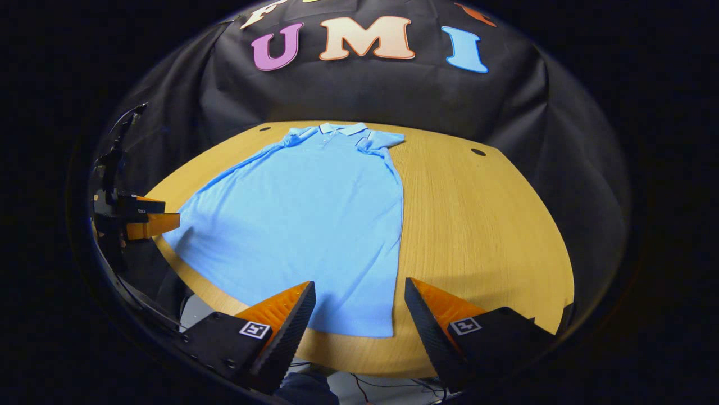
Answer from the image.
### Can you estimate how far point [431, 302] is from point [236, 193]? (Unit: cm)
36.0 centimetres

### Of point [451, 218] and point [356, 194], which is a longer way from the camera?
Point [356, 194]

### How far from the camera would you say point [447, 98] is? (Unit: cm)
49.5 centimetres

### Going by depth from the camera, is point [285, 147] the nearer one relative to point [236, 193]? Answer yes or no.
No

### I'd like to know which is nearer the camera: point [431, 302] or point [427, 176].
Point [431, 302]

